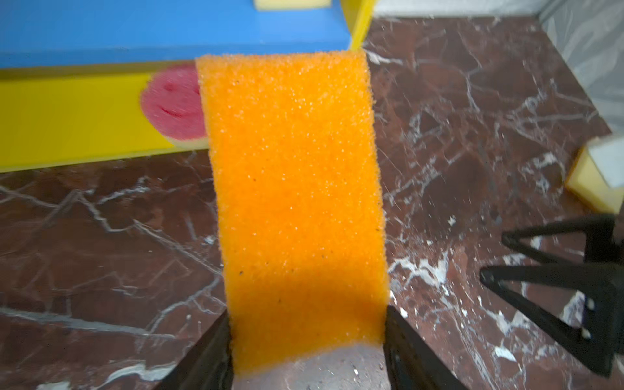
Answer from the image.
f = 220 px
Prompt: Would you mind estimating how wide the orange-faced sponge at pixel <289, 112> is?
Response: 0.064 m.

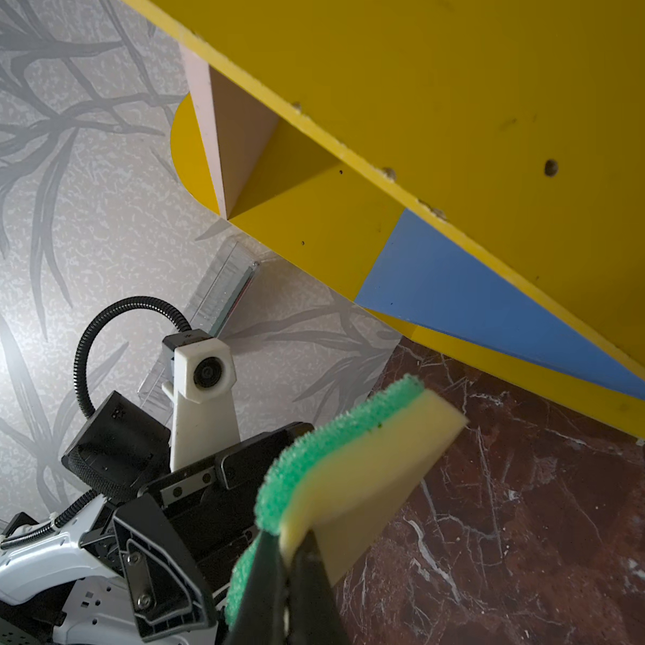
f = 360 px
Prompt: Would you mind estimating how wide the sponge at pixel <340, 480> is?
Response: 0.033 m.

